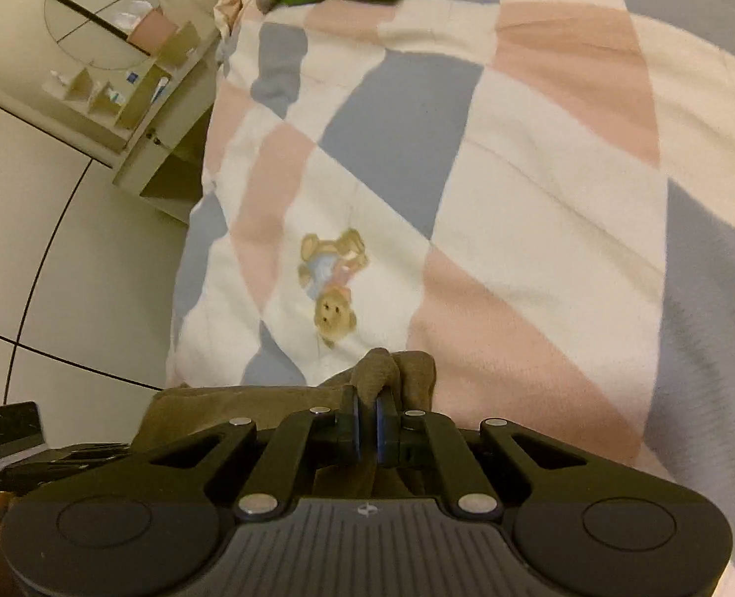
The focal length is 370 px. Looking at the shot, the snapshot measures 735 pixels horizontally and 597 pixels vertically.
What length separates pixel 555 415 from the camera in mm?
117

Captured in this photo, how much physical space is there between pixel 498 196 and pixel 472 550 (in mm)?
163

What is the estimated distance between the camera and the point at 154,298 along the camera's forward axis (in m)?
1.239

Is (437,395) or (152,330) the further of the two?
(152,330)

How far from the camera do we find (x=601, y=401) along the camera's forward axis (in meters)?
0.109

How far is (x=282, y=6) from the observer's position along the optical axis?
1.297ft

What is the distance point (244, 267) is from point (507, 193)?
0.682ft

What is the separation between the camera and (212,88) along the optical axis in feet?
2.642

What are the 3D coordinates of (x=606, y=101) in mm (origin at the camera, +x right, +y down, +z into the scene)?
(133, -112, 153)

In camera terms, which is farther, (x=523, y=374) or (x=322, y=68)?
(x=322, y=68)

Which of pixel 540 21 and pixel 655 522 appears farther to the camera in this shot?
pixel 540 21

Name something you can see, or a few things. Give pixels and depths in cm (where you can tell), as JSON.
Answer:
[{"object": "tiled floor", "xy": [50, 253]}, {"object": "small shelf", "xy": [139, 100], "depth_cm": 100.0}]

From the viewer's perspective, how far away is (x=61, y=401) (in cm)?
80.8

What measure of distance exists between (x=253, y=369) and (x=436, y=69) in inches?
9.95

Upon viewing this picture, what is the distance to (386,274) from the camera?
0.640 feet

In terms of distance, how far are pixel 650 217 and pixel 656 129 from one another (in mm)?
56

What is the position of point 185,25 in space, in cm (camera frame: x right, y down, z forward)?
(-57.2, -86.9, 82.6)

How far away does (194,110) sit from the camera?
84.6 cm
